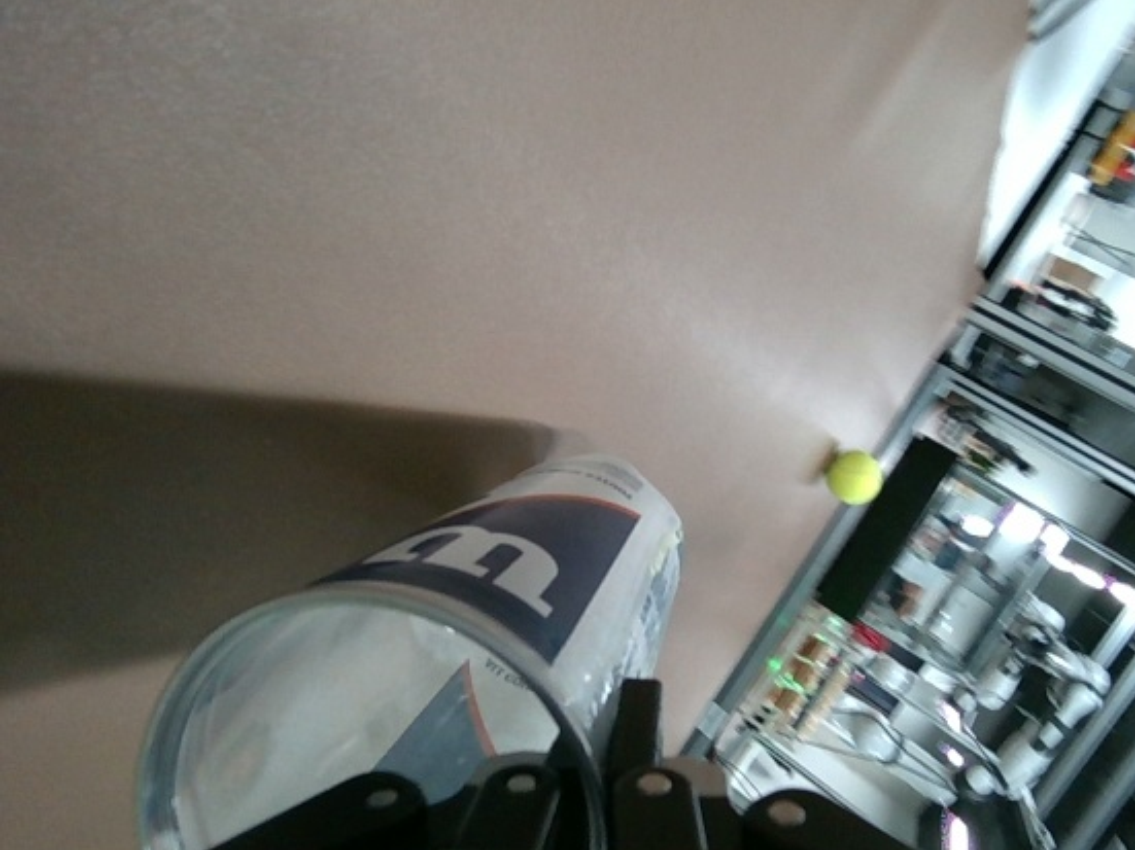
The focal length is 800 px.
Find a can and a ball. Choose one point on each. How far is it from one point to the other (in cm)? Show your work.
Can: at (483, 639), depth ≈ 12.4 cm
Ball: at (853, 476), depth ≈ 98.6 cm
Offset in the image plane ≈ 26.0 cm
Depth offset = 98.6 − 12.4 = 86.2 cm
Distance = √(offset in the image plane² + depth offset²) = √(26.0² + 86.2²) = 90.0 cm
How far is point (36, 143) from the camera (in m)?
0.117
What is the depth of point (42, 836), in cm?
19.8
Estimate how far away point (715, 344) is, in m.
0.413
